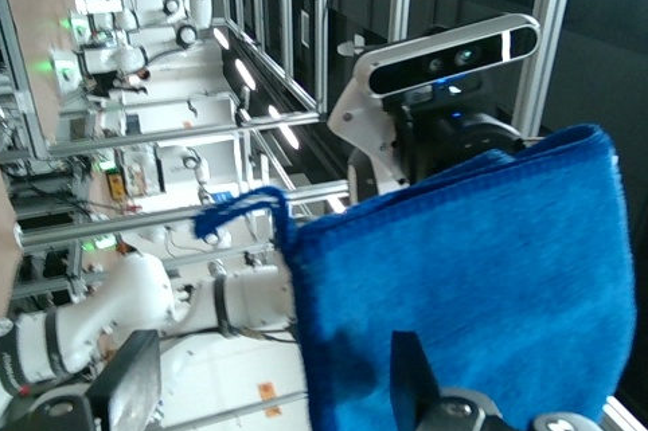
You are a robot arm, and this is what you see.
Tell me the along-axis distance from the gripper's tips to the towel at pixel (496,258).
Projected onto the approach axis, the distance from the fingertips to the towel at pixel (496,258) comes to 1.3 cm.

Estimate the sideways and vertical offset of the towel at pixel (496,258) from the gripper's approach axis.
In the gripper's frame, pointing the fingers straight at the towel at pixel (496,258) calls for a shift of 7.4 cm to the right and 3.3 cm up.

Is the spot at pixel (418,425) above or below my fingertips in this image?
In the image, the spot at pixel (418,425) is below the fingertips.

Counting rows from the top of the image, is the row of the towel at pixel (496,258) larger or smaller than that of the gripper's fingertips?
The row number is smaller for the towel at pixel (496,258).

